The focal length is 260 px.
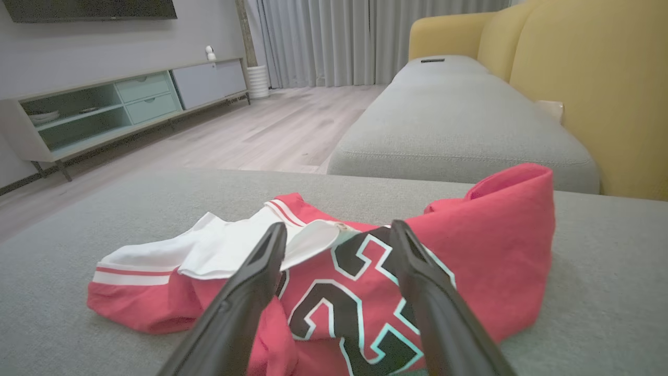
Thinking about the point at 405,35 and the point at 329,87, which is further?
the point at 329,87

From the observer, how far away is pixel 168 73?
1.985 m

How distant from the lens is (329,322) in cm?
13.7

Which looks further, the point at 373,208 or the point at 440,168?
the point at 440,168

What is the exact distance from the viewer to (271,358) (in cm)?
12.8

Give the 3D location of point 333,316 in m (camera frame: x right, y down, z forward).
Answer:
(-0.001, 0.058, 0.139)

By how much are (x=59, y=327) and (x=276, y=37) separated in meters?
4.178

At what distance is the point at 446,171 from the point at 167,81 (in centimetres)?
232.1

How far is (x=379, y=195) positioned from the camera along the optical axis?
32.9 cm

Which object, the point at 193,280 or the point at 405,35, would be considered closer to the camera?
the point at 193,280

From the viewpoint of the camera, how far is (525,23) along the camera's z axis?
109.5cm

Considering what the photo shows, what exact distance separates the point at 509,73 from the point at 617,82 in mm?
940

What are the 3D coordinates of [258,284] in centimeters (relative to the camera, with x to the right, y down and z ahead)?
(-2.4, 2.4, 8.0)

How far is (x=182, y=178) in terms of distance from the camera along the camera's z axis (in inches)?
17.77

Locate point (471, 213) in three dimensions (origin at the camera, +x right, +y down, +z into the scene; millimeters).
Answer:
(87, 3, 164)

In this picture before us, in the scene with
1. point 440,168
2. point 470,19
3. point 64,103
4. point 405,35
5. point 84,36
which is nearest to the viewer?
point 440,168

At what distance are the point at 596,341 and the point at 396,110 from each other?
0.685 metres

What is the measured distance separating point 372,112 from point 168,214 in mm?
634

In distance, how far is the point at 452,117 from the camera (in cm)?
61.9

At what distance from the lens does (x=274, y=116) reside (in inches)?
94.53

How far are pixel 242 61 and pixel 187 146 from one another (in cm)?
146.4

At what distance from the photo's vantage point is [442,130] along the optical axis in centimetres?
57.6

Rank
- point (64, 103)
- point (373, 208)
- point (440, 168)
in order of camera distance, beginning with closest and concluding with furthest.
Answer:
point (373, 208), point (440, 168), point (64, 103)
